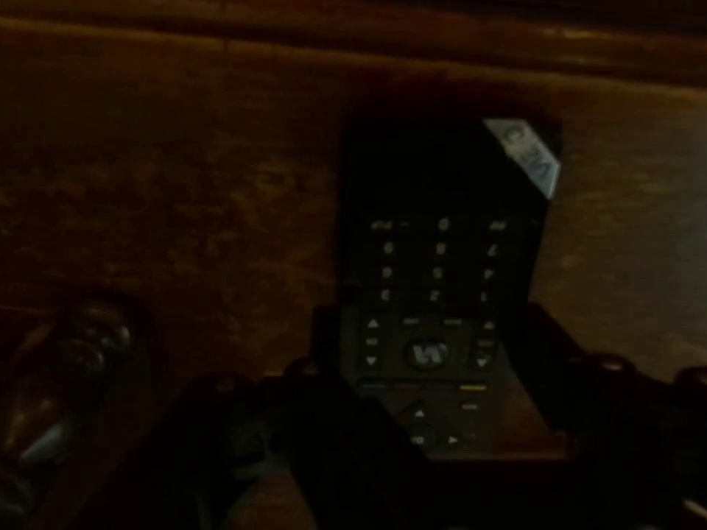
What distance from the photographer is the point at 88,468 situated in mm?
156

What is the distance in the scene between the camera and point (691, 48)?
141 mm

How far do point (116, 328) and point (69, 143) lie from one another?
0.201 feet

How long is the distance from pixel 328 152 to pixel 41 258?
0.342 ft

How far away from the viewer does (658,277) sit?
0.174 metres

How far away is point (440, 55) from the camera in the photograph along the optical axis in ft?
0.471

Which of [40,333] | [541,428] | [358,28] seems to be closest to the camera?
[358,28]

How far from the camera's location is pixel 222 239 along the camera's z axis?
172mm

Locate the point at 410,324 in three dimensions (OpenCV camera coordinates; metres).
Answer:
(0.016, 0.017, 0.153)

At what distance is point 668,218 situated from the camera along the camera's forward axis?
164mm

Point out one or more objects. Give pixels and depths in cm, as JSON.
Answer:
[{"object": "counter", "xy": [172, 191], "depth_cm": 16.4}, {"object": "remote", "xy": [442, 266], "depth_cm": 14.4}]

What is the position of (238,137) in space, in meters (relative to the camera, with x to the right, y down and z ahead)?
(-0.033, -0.037, 0.155)

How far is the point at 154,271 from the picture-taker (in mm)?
179

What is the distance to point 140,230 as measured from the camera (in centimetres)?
17.1

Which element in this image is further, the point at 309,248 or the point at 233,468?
the point at 309,248

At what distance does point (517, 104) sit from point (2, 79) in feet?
0.469

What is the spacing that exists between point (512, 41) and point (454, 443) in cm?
12.0

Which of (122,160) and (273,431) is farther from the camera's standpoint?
(122,160)
